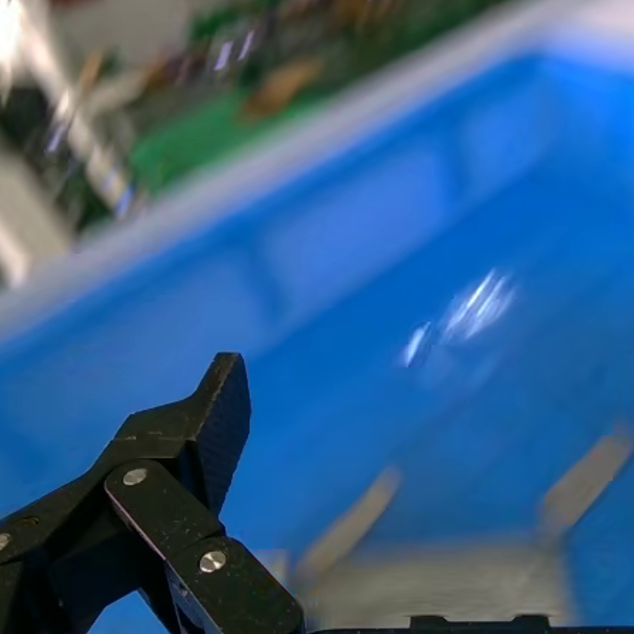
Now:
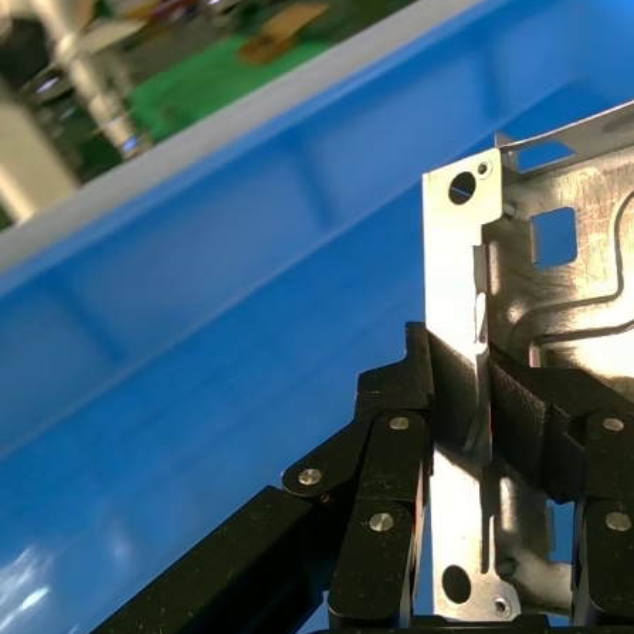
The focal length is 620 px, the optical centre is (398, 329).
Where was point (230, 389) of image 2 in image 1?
hidden
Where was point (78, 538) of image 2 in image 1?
out of view
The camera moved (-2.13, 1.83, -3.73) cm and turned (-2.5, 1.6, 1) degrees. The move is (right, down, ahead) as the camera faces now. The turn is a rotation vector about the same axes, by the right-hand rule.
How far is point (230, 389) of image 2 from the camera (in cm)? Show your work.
Same point in image 1: hidden, so can't triangulate
Estimated depth ~ 33.0 cm
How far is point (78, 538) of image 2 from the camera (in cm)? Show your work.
Same point in image 1: out of view, so can't triangulate
Estimated depth ~ 29.0 cm
